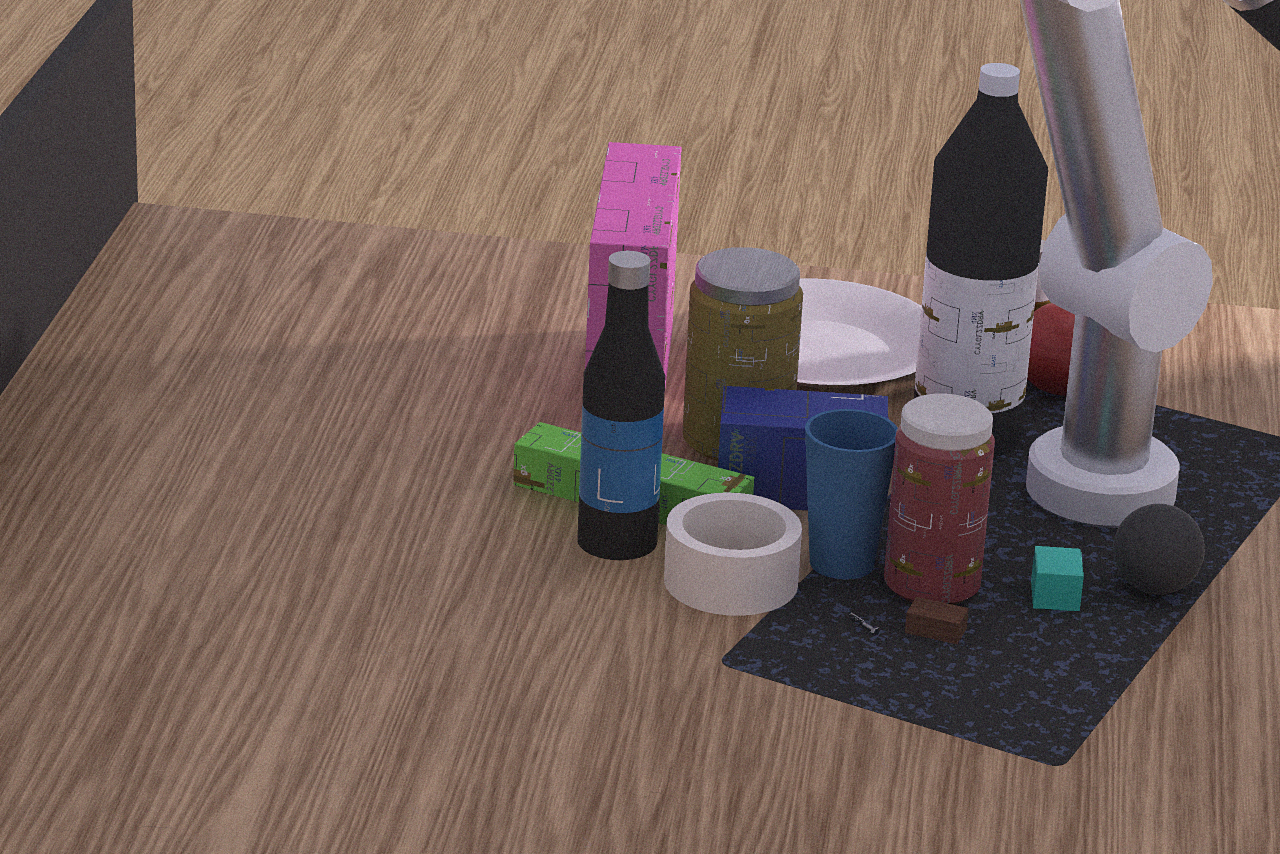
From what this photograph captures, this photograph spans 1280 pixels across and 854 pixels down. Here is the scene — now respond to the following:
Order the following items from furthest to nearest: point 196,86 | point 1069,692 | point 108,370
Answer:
point 196,86
point 108,370
point 1069,692

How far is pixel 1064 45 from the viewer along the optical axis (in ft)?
7.902

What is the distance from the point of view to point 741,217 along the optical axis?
525.7 cm

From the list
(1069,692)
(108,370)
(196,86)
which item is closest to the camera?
(1069,692)

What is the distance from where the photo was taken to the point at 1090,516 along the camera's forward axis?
2.609 metres

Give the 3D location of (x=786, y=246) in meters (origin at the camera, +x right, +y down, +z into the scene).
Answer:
(0.221, -0.272, 5.166)

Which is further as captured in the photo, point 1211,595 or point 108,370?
point 108,370

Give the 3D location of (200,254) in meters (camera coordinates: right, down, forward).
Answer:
(-0.385, -0.151, 2.998)

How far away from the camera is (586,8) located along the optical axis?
605.9cm

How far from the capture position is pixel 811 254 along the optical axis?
5.143 m

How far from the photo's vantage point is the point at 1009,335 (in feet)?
8.748

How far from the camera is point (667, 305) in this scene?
2.715 meters

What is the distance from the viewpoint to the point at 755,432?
8.505ft

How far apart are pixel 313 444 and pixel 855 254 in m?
2.546

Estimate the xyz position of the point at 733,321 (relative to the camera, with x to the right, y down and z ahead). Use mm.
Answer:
(72, -81, 2625)

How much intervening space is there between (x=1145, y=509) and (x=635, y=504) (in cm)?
37.4

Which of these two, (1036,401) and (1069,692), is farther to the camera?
(1036,401)

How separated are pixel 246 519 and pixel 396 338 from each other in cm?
33.7

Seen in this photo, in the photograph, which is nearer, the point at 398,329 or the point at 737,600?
the point at 737,600

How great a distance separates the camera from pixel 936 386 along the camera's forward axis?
2694 millimetres

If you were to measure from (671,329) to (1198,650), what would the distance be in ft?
1.987

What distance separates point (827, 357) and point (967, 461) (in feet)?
1.415

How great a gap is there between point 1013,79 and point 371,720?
2.331ft
